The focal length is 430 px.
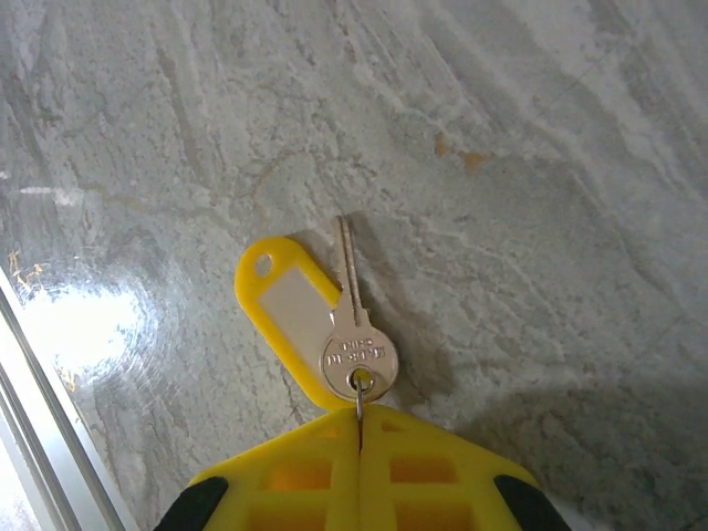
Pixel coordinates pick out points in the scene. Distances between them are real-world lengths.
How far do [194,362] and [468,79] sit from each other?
109mm

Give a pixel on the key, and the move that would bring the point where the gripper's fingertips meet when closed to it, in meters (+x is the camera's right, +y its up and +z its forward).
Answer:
[356,352], offset (-0.001, 0.016, 0.004)

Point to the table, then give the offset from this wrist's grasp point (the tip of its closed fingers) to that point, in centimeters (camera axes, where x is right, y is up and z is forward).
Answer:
[531,166], offset (3.2, 5.4, -1.2)

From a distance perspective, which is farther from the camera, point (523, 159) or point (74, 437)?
point (74, 437)

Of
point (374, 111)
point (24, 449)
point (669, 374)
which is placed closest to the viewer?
point (669, 374)

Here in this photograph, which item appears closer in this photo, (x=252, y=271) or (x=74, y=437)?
(x=252, y=271)

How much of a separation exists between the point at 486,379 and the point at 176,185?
103 millimetres

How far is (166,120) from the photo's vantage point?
0.13 m

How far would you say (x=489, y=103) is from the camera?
84 mm

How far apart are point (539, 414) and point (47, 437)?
206 millimetres

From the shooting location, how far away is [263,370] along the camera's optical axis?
11.8 centimetres

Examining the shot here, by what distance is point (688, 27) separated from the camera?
0.07 m

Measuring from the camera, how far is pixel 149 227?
5.46 inches

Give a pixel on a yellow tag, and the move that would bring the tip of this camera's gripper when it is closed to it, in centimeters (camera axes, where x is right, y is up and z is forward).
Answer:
[282, 310], offset (-2.0, 2.4, 1.7)

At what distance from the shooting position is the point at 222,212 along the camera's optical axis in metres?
0.12

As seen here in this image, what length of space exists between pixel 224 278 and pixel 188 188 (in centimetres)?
2.9

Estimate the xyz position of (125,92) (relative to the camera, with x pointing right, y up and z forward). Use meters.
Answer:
(-0.075, 0.057, 0.140)

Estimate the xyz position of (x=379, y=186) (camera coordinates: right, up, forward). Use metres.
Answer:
(0.005, 0.018, 0.097)

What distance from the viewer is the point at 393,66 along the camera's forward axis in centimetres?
9.3

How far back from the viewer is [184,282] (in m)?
0.13
